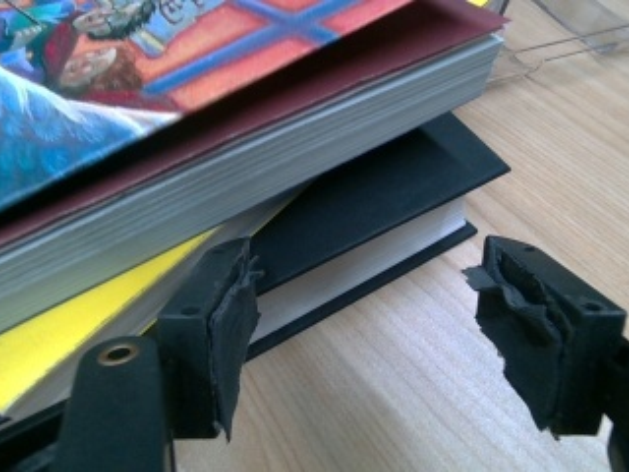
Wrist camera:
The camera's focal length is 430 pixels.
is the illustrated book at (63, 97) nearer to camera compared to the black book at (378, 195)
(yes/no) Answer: yes
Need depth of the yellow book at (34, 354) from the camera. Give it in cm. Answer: That's 8.3 cm.
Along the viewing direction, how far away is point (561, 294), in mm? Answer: Looks like 70 mm.
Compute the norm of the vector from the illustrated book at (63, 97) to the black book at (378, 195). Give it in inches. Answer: About 3.3 in apart.
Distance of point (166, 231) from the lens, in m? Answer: 0.092 m.
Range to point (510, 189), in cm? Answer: 18.3 cm or so.
